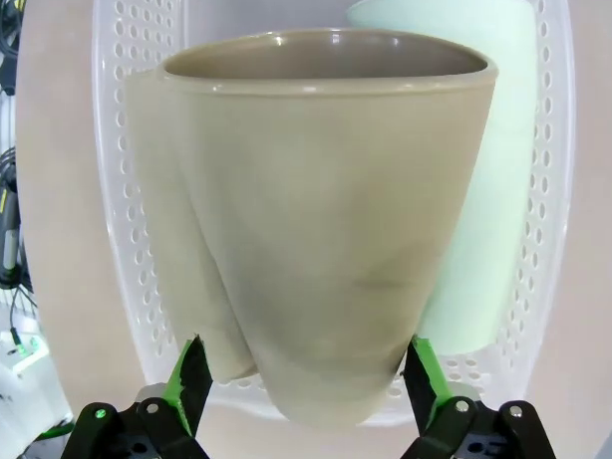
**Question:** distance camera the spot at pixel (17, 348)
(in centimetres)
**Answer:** 45.5 cm

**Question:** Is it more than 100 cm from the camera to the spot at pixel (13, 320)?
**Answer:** no

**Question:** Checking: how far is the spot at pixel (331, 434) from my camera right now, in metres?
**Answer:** 0.262 m

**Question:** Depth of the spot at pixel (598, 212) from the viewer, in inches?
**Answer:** 7.3 in

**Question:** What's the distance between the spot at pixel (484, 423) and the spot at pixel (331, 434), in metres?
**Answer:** 0.213 m

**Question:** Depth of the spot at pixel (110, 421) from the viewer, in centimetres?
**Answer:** 7.9 cm

